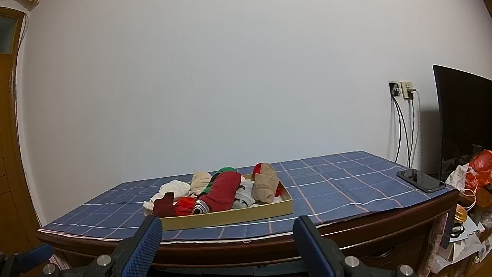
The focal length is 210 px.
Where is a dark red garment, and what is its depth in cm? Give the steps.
Location: (221, 195)
Endpoints: (213, 182), (234, 199)
Size in the image = √((234 − 213)² + (199 − 182)²) = 27 px
Actual size ≈ 5.8 cm
Depth = focal length × actual size / size in the image = 210 × 5.8 / 27 = 45.1 cm
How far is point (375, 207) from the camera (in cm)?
32.9
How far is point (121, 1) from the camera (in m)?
0.762
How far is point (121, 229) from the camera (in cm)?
43.9
